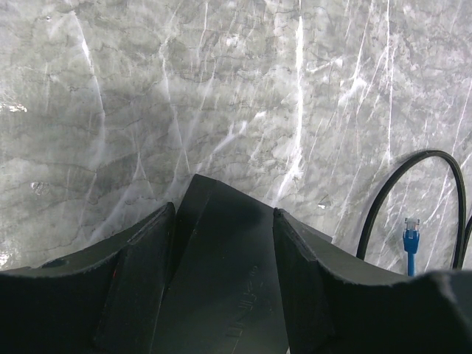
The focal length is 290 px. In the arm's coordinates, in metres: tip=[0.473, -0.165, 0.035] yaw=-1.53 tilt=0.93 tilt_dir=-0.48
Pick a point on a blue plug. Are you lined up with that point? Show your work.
Blue plug: pixel (411, 234)
Spot straight below the gripper: (223, 213)
Offset right in the picture ≈ 0.199 m
Offset up in the picture ≈ -0.044 m
Picture right, in the arm's axes = (cos(yaw), sin(yaw)) = (cos(-1.53), sin(-1.53)) = (0.041, -0.999)
Picture up, in the arm's axes = (-sin(yaw), cos(yaw)) = (0.999, 0.041)
Move = offset right · picture right + offset up · picture up = 0.199 · (0.041, -0.999) + (-0.044) · (0.999, 0.041) = (-0.036, -0.201) m
Goal = tip + move = (0.473, -0.165) + (-0.036, -0.201) = (0.437, -0.366) m
Distance to move = √((-0.036)² + (-0.201)²) = 0.204 m
Lined up (within 0.02 m)? 0.204 ≥ 0.02, so no
